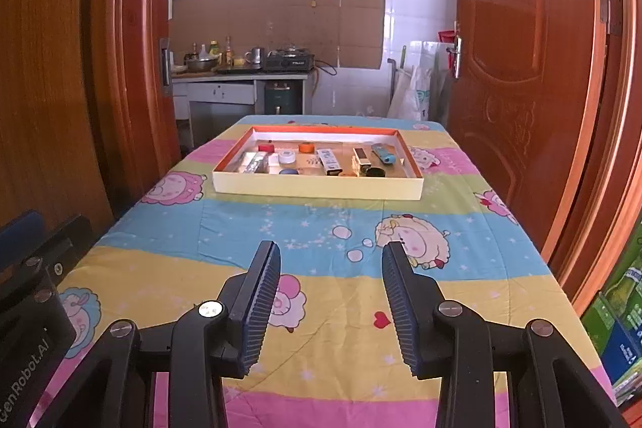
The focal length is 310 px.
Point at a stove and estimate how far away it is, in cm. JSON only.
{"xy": [288, 59], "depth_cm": 183.1}
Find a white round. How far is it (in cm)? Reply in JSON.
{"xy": [287, 156], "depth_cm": 51.6}
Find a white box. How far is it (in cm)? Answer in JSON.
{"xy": [329, 160], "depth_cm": 50.8}
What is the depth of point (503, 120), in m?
0.835
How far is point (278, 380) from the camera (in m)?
0.181
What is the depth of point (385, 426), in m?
0.147
